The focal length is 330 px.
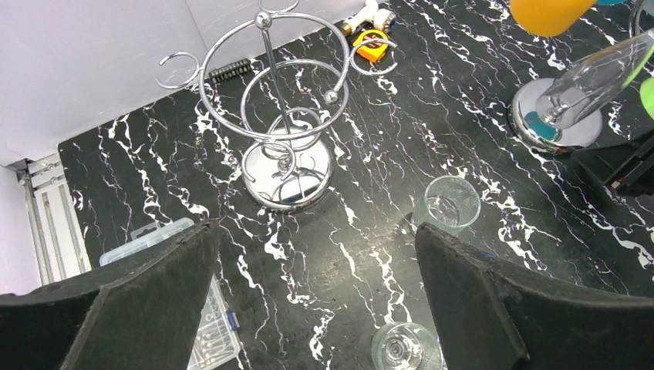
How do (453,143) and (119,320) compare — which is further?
(453,143)

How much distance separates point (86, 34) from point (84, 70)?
0.064 m

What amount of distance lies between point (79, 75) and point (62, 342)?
0.583 meters

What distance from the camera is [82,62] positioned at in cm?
49.0

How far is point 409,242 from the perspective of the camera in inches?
19.65

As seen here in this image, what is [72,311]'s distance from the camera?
62mm

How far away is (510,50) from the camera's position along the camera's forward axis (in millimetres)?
624

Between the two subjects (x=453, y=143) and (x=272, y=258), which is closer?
(x=272, y=258)

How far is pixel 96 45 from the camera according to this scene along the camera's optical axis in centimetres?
47.9

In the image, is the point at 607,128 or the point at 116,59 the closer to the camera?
the point at 116,59

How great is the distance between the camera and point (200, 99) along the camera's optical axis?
1.979 ft

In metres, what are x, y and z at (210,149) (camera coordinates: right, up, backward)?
(-0.187, 0.065, -0.565)

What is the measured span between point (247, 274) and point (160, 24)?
39.8 cm

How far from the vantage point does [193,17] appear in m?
0.513

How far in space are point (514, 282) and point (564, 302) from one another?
0.018 metres

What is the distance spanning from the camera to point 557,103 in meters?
0.495

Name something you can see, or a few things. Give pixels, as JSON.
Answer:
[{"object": "empty chrome rack", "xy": [286, 153]}]

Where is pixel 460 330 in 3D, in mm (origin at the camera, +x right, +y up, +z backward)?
(43, -44, -103)
